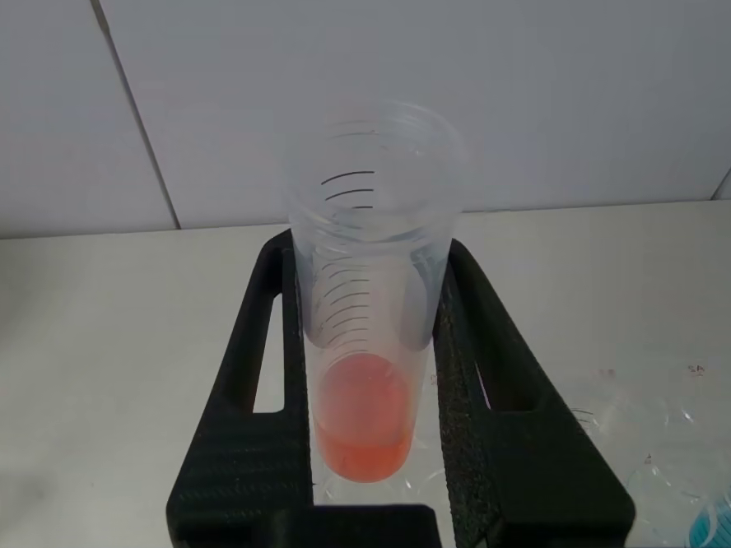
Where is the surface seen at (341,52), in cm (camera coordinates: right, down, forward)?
(-1.4, -12.8, 30.3)

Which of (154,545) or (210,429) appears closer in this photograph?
(210,429)

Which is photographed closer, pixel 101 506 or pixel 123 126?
pixel 101 506

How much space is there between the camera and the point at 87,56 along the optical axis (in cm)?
29.2

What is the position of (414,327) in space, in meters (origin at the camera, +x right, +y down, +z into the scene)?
(0.010, 0.011, 0.114)

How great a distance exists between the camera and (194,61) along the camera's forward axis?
0.986 ft

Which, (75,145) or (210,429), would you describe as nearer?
(210,429)

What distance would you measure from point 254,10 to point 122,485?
0.266 meters

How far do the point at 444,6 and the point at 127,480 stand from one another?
0.307m

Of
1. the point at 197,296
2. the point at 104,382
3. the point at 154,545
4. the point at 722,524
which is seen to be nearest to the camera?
the point at 722,524

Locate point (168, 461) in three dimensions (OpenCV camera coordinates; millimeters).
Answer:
(-108, 102, 282)

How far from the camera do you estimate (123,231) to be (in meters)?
0.397

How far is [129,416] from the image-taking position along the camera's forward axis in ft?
0.976

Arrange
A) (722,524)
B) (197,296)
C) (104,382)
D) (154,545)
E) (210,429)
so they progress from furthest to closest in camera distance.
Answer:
(197,296) > (104,382) > (154,545) > (722,524) > (210,429)

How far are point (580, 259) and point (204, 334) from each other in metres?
0.256

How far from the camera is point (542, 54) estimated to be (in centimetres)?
31.3

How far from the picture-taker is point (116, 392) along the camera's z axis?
1.006ft

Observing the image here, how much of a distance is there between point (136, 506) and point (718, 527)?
10.11 inches

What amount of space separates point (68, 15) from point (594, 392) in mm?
359

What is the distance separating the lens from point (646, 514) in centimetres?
26.7

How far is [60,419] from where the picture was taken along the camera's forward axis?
0.295 m

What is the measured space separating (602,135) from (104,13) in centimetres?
31.2

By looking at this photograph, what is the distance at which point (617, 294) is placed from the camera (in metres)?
0.353
